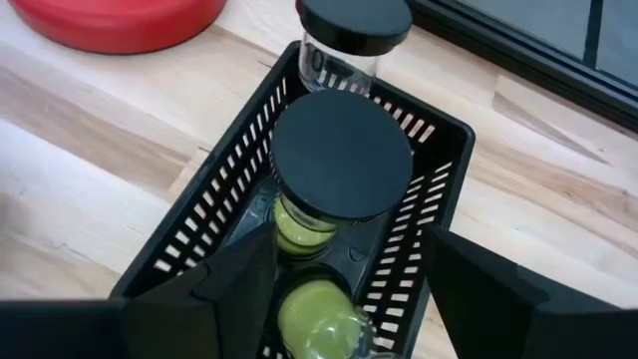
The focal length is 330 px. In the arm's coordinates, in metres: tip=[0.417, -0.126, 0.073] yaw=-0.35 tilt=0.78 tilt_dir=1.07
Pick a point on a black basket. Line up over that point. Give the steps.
Black basket: at (199, 215)
Where the gripper would land: (350, 236)
Error right in the image ≈ -0.060 m
Error up in the image ≈ 0.018 m
Image right, in the arm's axes = (cos(yaw), sin(yaw)) = (cos(-0.35), sin(-0.35)) = (0.939, -0.343)
Image up, in the arm's axes = (-sin(yaw), cos(yaw)) = (0.343, 0.939)
Move = error right * image right + error up * image up = -0.060 * (0.939, -0.343) + 0.018 * (0.343, 0.939) = (-0.050, 0.037) m
Target = tip + move = (0.417, -0.126) + (-0.050, 0.037) = (0.367, -0.089) m
Length of the move = sqrt((-0.050)^2 + 0.037^2) = 0.062 m
Lined up already (within 0.02 m)? 0.062 >= 0.02, so no
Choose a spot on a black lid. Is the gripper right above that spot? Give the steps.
Black lid: at (340, 155)
Where the gripper would land: (350, 236)
Error right in the image ≈ -0.008 m
Error up in the image ≈ 0.021 m
Image right, in the arm's axes = (cos(yaw), sin(yaw)) = (cos(-0.35), sin(-0.35)) = (0.939, -0.343)
Image up, in the arm's axes = (-sin(yaw), cos(yaw)) = (0.343, 0.939)
Move = error right * image right + error up * image up = -0.008 * (0.939, -0.343) + 0.021 * (0.343, 0.939) = (0.000, 0.022) m
Target = tip + move = (0.417, -0.126) + (0.000, 0.022) = (0.417, -0.104) m
Length of the move = sqrt(0.000^2 + 0.022^2) = 0.022 m
Lined up (within 0.02 m)? 0.022 >= 0.02, so no
